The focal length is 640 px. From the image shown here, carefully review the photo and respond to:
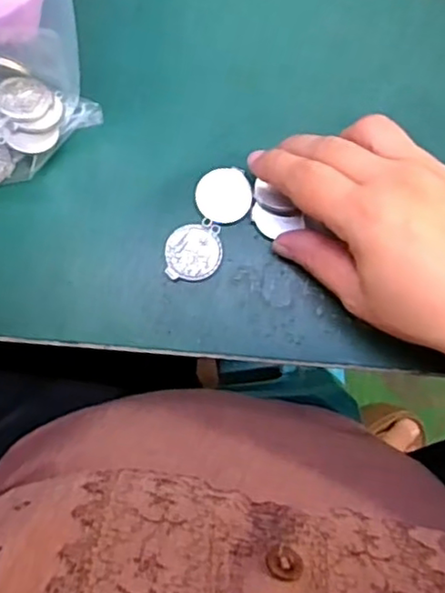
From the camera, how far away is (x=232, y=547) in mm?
229

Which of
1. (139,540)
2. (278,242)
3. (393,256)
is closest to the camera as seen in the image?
(139,540)

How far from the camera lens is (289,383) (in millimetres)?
658

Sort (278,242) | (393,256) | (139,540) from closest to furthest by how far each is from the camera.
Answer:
(139,540) → (393,256) → (278,242)

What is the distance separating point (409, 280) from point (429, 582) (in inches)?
4.39

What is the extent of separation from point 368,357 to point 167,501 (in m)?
0.136

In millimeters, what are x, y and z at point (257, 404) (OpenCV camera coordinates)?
(20, 64, 387)

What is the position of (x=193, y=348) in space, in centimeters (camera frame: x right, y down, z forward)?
(-1.5, 2.6, 32.9)

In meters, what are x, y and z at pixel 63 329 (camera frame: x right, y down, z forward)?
(-0.083, 0.017, 0.327)

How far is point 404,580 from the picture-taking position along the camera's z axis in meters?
0.236

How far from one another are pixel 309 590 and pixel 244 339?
0.437 feet

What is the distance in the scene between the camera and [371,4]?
0.349 metres

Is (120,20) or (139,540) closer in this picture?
(139,540)

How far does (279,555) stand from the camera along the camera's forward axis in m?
0.219

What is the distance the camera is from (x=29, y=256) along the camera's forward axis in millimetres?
335

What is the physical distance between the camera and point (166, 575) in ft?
0.686

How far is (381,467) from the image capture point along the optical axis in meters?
0.359

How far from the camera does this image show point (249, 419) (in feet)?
1.194

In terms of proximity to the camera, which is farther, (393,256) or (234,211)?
(234,211)

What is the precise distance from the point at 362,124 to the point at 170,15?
5.19 inches

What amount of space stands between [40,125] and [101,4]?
0.084 metres

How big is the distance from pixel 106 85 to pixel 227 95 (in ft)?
0.223
